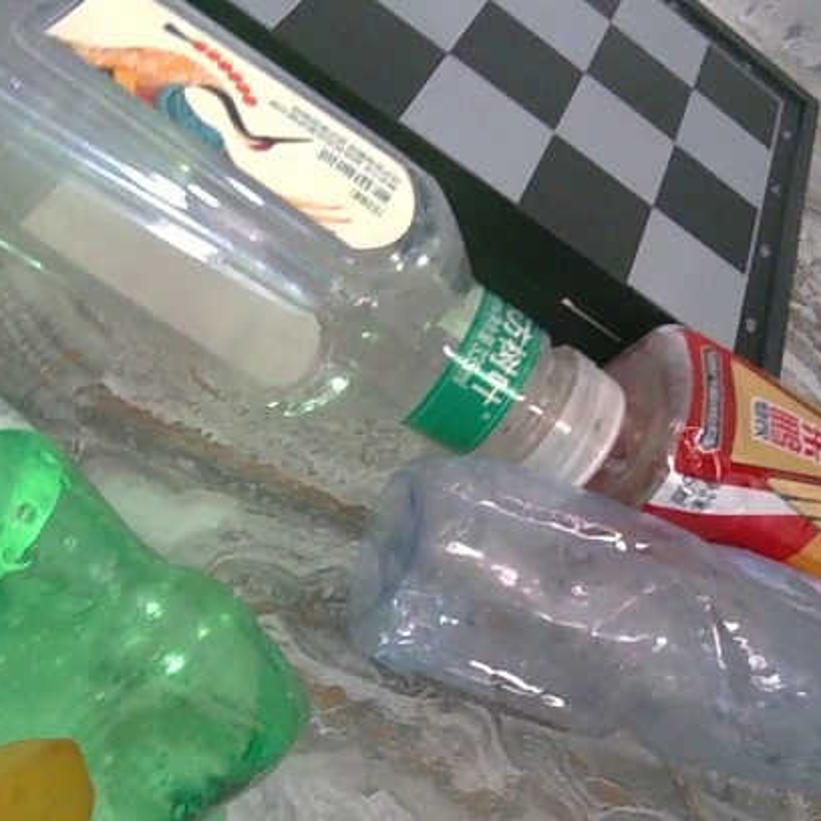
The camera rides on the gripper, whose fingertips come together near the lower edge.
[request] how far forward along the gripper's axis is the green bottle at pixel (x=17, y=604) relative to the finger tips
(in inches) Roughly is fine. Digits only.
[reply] 1
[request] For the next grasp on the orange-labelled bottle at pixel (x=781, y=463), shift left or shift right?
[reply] right
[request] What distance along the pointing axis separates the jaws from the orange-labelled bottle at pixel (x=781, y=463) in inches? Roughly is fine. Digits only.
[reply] 5
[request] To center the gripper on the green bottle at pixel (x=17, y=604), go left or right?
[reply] left
